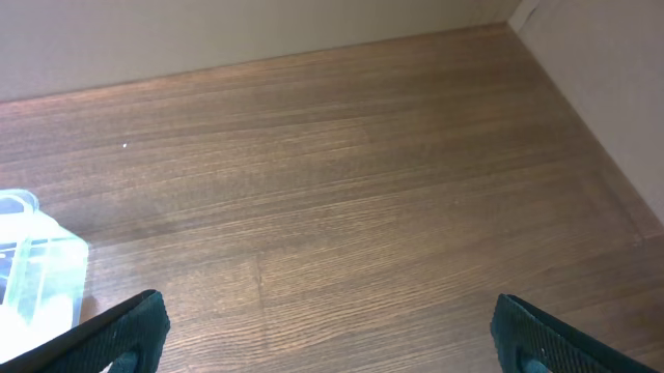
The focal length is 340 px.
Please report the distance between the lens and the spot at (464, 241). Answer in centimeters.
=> About 38.2 centimeters.
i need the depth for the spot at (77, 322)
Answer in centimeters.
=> About 31.9 centimeters.
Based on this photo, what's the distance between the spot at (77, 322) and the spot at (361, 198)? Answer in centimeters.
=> About 31.3 centimeters.
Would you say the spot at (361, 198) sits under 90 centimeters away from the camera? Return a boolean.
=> True
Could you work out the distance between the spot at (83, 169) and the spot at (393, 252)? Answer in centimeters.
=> About 37.3 centimeters.
